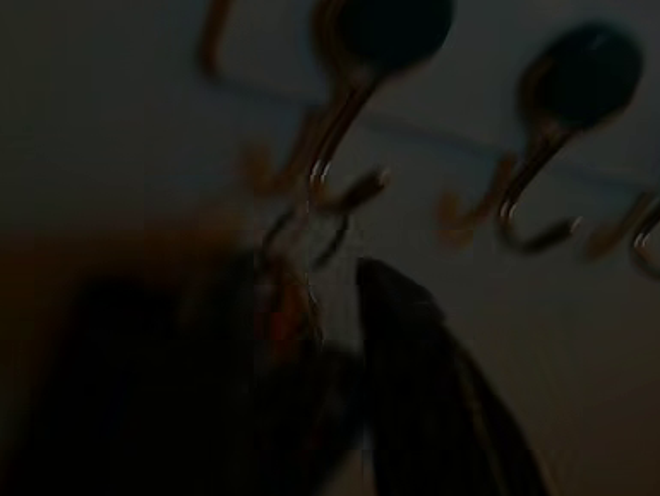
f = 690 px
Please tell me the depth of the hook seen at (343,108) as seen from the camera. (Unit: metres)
From where the picture was taken, the hook seen at (343,108) is about 0.132 m away.
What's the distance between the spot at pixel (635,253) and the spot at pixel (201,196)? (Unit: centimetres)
The real-world distance between the spot at pixel (635,253) and the spot at pixel (201,196) is approximately 11.3 cm.
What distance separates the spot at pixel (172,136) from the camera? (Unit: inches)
The camera is separated from the spot at pixel (172,136) by 5.0 in.
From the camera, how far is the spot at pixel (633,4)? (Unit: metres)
In this image, the depth of the spot at pixel (633,4) is roughly 0.140 m.
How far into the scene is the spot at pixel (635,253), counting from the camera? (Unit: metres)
The depth of the spot at pixel (635,253) is 0.182 m.
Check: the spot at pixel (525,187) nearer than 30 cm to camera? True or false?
true
